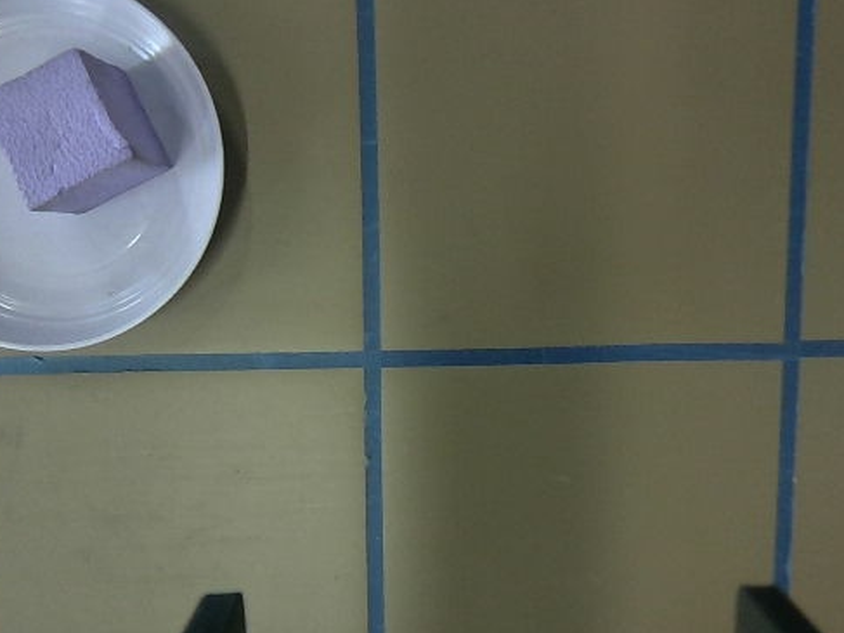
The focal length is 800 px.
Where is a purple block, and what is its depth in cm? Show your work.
Pixel: (68, 122)
Opposite edges: (39, 66), (106, 200)
Size in the image = √((106 − 39)² + (200 − 66)²) = 150 px
True size ≈ 7.3 cm
Depth = focal length × true size / size in the image = 800 × 7.3 / 150 = 38.9 cm
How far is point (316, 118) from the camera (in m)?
0.44
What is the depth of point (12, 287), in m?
0.44
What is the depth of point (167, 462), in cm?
46.1
